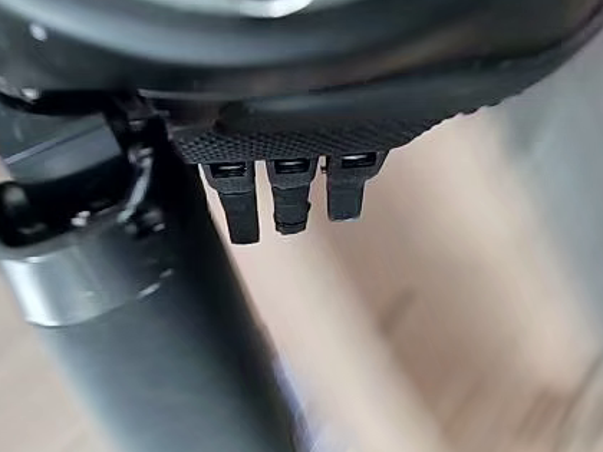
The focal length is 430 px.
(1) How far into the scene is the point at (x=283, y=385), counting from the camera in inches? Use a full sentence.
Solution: Along the camera's viewing axis, the point at (x=283, y=385) is 3.8 in out.
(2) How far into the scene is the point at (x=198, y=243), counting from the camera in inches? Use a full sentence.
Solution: Along the camera's viewing axis, the point at (x=198, y=243) is 2.9 in out.
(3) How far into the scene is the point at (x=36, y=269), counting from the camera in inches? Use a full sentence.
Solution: Along the camera's viewing axis, the point at (x=36, y=269) is 2.3 in out.
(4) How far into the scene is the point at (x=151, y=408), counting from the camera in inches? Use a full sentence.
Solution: Along the camera's viewing axis, the point at (x=151, y=408) is 2.7 in out.
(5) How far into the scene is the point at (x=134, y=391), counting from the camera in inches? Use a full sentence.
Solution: Along the camera's viewing axis, the point at (x=134, y=391) is 2.6 in out.
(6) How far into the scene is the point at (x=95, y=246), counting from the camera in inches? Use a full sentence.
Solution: Along the camera's viewing axis, the point at (x=95, y=246) is 2.4 in out.
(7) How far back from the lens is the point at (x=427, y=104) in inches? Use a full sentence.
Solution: The distance between the lens and the point at (x=427, y=104) is 2.5 in.
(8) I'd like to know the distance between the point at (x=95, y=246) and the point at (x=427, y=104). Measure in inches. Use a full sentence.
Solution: The direct distance between the point at (x=95, y=246) and the point at (x=427, y=104) works out to 2.0 in.
